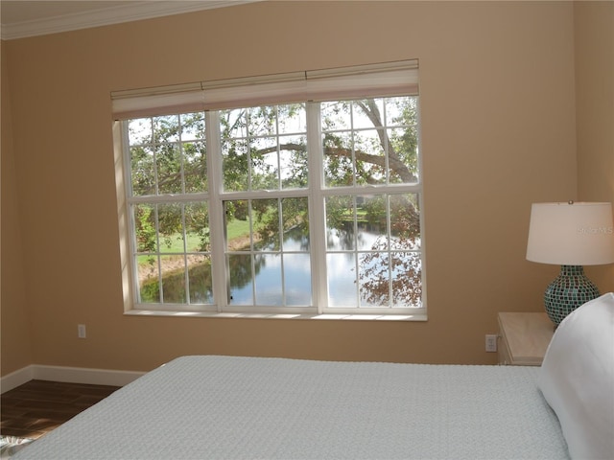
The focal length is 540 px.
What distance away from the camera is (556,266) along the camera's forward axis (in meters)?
3.38

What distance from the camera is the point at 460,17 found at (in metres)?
3.42

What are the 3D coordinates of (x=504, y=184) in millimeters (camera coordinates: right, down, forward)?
(1252, -289, 3428)

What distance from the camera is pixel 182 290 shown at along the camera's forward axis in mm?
4254

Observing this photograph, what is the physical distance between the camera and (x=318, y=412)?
1.71 m

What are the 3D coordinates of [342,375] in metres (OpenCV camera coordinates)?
(0.14, 0.55, 2.05)

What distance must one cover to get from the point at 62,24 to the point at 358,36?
234cm

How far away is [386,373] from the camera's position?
2.05 m

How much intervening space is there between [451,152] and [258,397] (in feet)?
7.36

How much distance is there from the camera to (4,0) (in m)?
3.79

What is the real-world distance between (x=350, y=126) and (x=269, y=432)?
8.63 feet

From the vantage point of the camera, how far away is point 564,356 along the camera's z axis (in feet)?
4.99

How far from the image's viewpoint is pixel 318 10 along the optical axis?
366 cm

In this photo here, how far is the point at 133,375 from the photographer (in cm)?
424

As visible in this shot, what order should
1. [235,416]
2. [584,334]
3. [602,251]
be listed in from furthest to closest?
[602,251]
[235,416]
[584,334]

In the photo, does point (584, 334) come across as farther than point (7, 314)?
No

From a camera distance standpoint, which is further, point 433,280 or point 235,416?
point 433,280

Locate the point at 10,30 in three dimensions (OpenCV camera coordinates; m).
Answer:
(-2.37, -1.60, 4.31)

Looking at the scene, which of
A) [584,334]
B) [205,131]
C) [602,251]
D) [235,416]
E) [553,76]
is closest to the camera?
[584,334]

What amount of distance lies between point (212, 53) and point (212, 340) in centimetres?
212

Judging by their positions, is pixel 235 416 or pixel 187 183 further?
pixel 187 183

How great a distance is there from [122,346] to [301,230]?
174cm

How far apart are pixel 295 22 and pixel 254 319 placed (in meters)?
2.12
